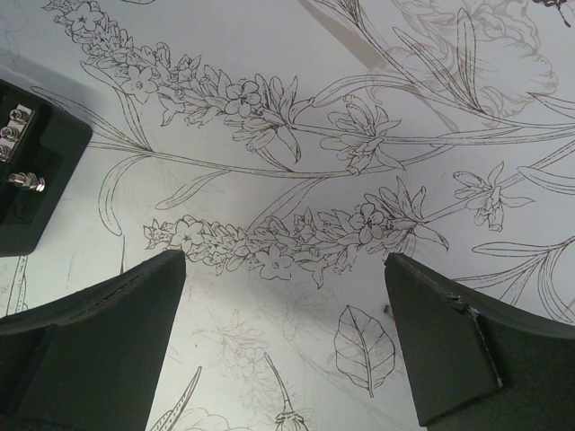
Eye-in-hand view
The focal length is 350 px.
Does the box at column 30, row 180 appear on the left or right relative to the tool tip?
left
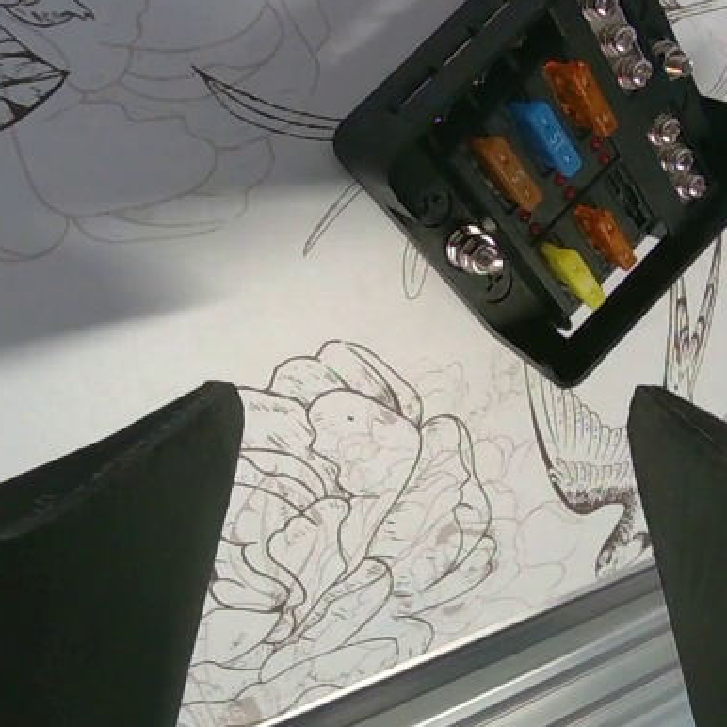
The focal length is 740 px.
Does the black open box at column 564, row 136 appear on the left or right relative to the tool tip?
right
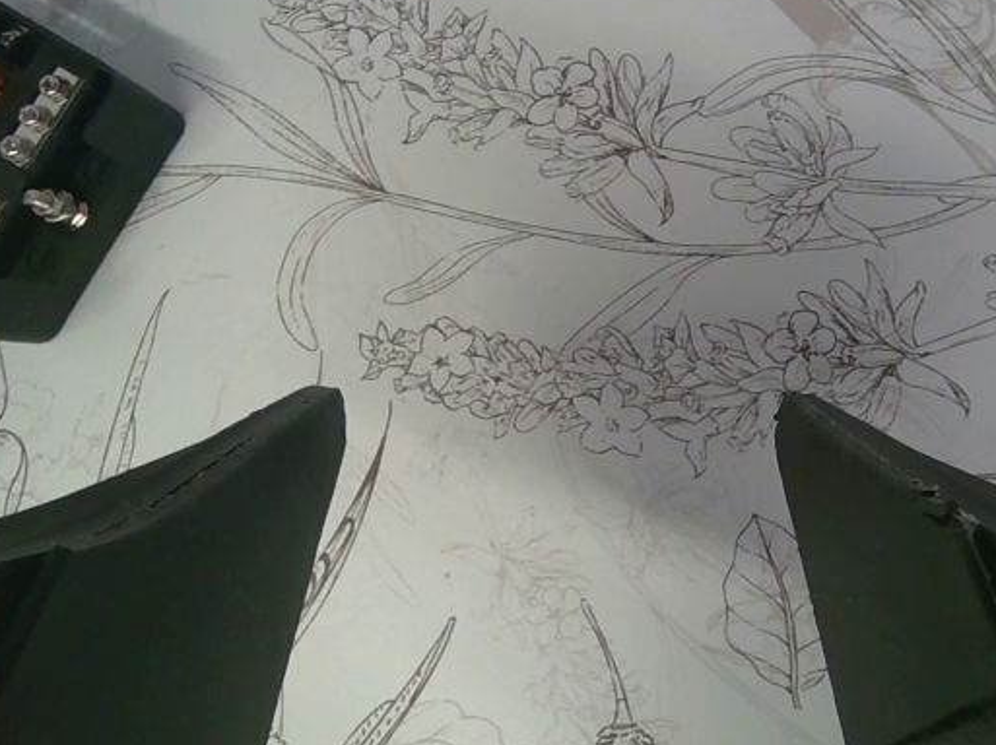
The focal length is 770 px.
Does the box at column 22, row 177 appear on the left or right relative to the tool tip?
left
